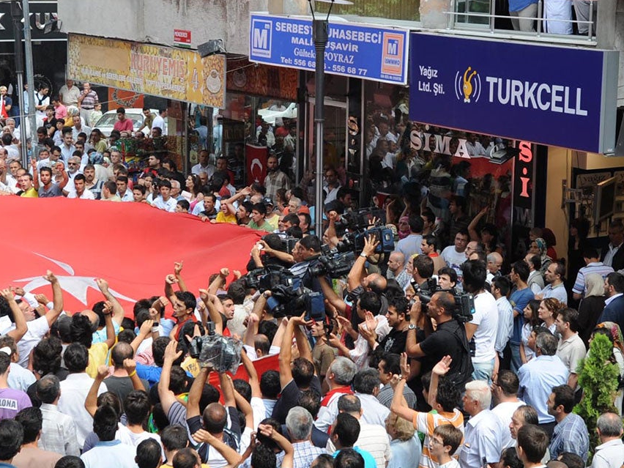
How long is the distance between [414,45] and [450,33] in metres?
0.52

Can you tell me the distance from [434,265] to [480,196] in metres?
3.58

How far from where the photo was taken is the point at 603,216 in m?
17.7

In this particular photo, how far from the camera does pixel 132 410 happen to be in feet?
29.7

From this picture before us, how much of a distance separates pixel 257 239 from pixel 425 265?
3.28m

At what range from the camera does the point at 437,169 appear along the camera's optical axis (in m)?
19.9

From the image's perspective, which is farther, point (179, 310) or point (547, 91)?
point (547, 91)

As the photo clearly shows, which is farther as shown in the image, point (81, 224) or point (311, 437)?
point (81, 224)

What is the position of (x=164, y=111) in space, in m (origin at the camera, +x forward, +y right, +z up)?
(28.31, -3.10, 2.57)

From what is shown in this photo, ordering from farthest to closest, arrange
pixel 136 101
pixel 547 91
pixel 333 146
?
pixel 136 101
pixel 333 146
pixel 547 91

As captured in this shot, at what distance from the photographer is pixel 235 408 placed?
10.1 m

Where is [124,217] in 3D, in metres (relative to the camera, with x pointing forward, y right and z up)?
(18.70, -2.59, 0.23)

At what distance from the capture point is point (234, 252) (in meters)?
17.4

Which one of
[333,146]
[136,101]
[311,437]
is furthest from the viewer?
[136,101]

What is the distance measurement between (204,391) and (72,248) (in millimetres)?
7175

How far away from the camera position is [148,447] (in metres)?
8.33

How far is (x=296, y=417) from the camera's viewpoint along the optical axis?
8938mm

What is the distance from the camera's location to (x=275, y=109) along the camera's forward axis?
23548mm

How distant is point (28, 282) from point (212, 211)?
4.77m

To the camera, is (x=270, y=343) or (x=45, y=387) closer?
(x=45, y=387)

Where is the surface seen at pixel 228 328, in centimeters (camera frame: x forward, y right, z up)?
(1276, -78, -89)

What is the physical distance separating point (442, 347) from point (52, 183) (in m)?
11.0

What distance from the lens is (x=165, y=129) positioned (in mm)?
27694
